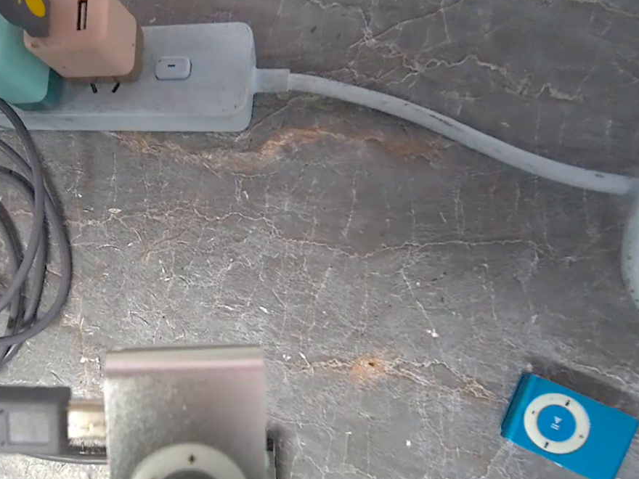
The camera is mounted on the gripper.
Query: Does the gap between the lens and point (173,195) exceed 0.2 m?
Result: yes
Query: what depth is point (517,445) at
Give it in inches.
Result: That's 9.0 in.
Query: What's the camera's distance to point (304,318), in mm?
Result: Estimated at 247 mm.
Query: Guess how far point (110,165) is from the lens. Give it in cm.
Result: About 25.8 cm.
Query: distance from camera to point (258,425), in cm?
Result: Depth: 8.4 cm.
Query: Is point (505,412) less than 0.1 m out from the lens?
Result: no
